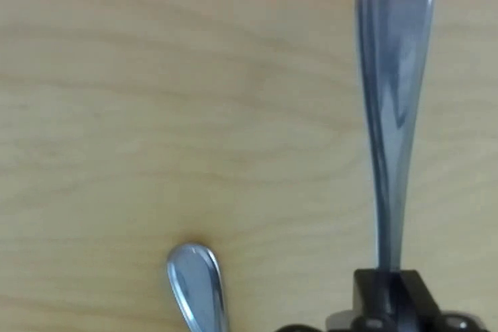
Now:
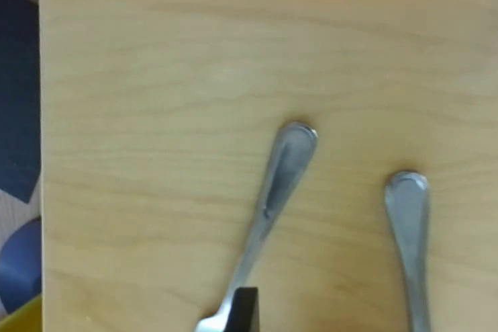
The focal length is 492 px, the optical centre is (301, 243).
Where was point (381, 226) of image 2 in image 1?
[173, 314]
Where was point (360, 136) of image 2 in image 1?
[130, 209]
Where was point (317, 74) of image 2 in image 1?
[68, 143]
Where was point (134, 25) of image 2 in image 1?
out of view
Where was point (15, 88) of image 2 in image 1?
out of view
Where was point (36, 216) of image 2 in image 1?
out of view
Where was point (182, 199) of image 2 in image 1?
out of view
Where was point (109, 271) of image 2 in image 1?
out of view
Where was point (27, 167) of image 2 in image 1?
out of view
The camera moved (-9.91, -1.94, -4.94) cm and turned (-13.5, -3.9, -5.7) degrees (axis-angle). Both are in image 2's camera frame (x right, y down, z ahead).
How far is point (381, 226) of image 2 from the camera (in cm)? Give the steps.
In image 1: (173, 314)
Lens distortion: small
Corrected for the turn = (173, 314) rotated by (13.5, 3.9, 5.7) degrees = (208, 186)
Disparity in x = 208 - 381 = -173 px
Pixels from centre = 208 - 301 = -93 px
Depth = (focal length * move right - pixels from centre * move ahead) / disparity = (492 * (-9.91) - (-93) * (-4.94)) / (-173) = (-4875.72 - 459.42) / (-173) = -5335.14 / (-173) = 30.8 cm
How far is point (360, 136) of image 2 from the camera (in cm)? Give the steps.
In image 1: (130, 209)
Lens distortion: small
Corrected for the turn = (130, 209) rotated by (13.5, 3.9, 5.7) degrees = (170, 74)
Disparity in x = 170 - 360 = -190 px
Pixels from centre = 170 - 301 = -131 px
Depth = (focal length * move right - pixels from centre * move ahead) / disparity = (492 * (-9.91) - (-131) * (-4.94)) / (-190) = (-4875.72 - 647.14) / (-190) = -5522.86 / (-190) = 29.1 cm
